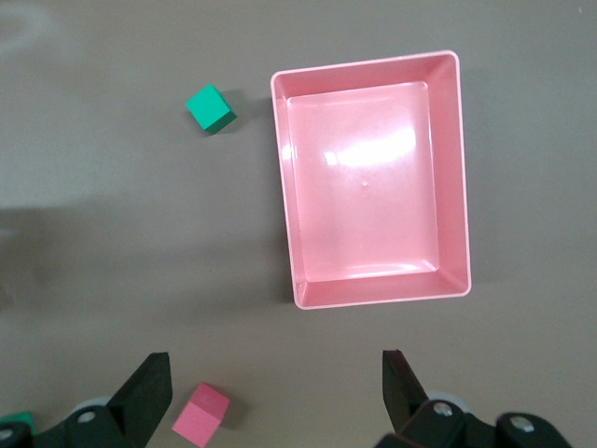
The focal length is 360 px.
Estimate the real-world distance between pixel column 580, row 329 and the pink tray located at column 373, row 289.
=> about 0.354 m
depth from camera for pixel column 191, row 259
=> about 0.602 m
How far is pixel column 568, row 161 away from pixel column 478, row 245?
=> about 0.183 m
